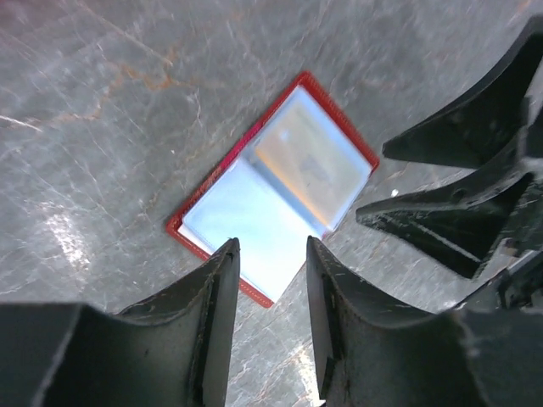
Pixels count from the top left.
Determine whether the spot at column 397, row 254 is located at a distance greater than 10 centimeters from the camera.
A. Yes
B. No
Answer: A.
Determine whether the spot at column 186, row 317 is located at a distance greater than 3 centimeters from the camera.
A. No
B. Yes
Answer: B.
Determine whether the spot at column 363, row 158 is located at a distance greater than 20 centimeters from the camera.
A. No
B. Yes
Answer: B.
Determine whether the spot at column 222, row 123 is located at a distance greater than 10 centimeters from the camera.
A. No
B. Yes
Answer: B.
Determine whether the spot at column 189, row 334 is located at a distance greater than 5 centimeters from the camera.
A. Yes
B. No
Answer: A.
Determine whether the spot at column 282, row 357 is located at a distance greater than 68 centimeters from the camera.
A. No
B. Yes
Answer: A.
